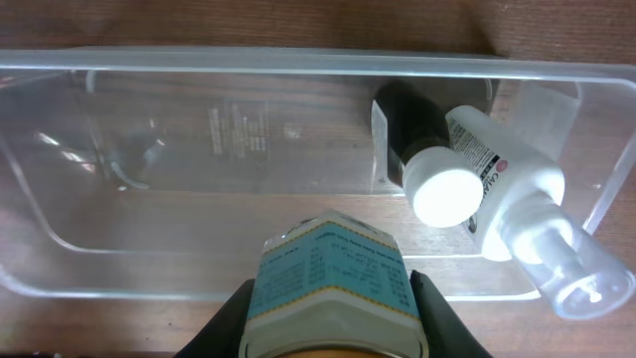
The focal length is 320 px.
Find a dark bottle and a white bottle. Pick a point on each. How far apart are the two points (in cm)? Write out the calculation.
Dark bottle: pixel (433, 173), depth ≈ 13.3 cm
White bottle: pixel (520, 227), depth ≈ 14.9 cm
Gap in the image plane ≈ 5.3 cm
Depth gap = 14.9 − 13.3 = 1.6 cm
Distance = √(gap in the image plane² + depth gap²) = √(5.3² + 1.6²) = 5.5 cm
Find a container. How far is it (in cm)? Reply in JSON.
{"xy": [180, 148], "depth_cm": 25.0}
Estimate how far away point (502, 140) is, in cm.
17.6
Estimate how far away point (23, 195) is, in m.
0.269
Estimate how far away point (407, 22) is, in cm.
20.9
